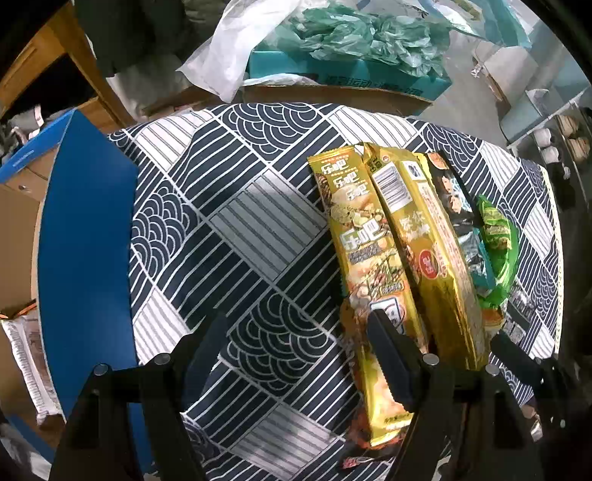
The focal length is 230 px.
The spot at pixel column 470, row 157 — depth, in cm? No need to be exact.
Answer: roughly 21cm
How much extra distance from the camera does the spot at pixel column 433, row 92 have compared with the spot at pixel column 341, row 329, in cm? No need to be exact.
Answer: roughly 12cm
Of the spot at pixel column 210, row 148 and the spot at pixel column 376, row 196, which lies nearer to the camera?
Answer: the spot at pixel column 376, row 196
How far away from the viewer does the spot at pixel column 407, row 370 sit, in cm? No need to be exact.
Answer: roughly 7cm
What's the straight distance from the spot at pixel column 376, row 196 over to the spot at pixel column 470, row 157, in cm? No need to be exact.
Answer: roughly 18cm
